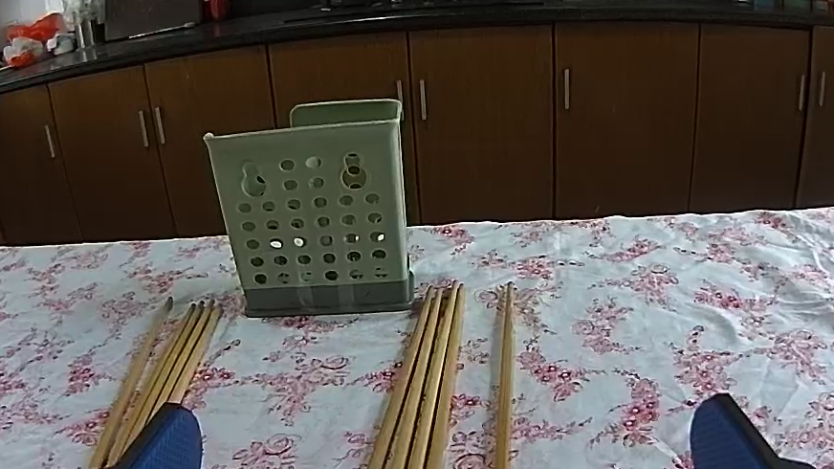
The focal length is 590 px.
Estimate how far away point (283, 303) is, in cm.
41.3
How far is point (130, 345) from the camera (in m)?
0.38
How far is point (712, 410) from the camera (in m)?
0.10
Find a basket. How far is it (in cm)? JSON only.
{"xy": [313, 194], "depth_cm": 37.5}
